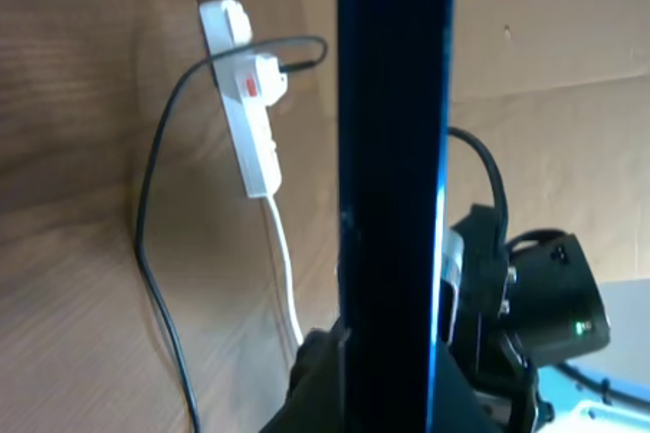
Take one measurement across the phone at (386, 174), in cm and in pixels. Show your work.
Real size ≈ 1.2 cm
Edge pixels: (340, 174), (443, 174)
Size in the image = 443 - 340 = 103 px
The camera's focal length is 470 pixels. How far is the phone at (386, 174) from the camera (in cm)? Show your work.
Depth = focal length × real size / size in the image = 470 × 1.2 / 103 = 5.5 cm
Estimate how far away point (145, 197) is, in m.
0.332
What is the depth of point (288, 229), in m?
0.624
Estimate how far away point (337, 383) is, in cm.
6.7
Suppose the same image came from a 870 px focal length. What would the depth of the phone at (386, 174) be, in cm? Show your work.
Depth = focal length × real size / size in the image = 870 × 1.2 / 103 = 10.1 cm
